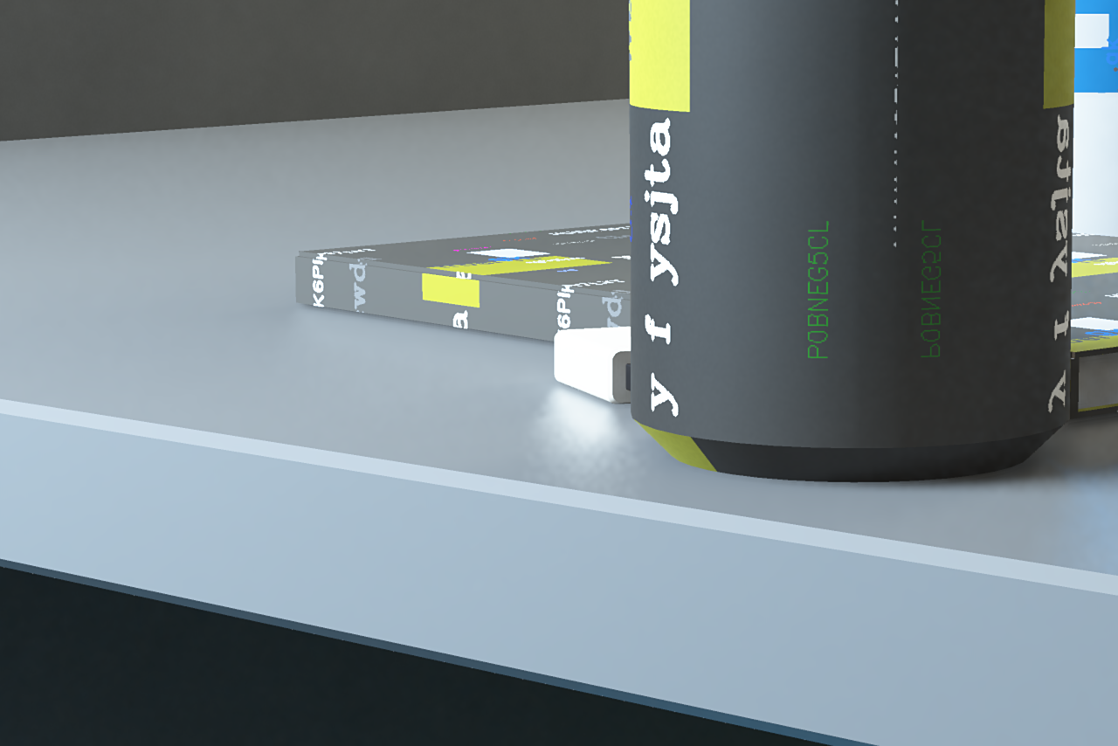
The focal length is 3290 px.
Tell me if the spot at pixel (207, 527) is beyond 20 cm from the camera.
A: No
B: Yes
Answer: B
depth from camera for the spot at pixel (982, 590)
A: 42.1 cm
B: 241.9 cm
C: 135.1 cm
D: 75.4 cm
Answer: A
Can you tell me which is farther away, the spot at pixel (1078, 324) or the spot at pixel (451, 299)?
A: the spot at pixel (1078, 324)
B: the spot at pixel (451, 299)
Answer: B
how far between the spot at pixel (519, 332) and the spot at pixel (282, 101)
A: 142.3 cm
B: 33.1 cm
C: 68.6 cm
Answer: C
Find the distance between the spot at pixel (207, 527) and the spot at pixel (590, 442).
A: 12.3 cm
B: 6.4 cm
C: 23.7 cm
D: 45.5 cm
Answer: B
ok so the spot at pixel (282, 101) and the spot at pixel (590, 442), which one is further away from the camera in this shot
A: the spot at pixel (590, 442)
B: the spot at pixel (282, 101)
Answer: B
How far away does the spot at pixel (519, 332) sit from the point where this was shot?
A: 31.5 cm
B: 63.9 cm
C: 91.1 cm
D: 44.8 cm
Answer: B
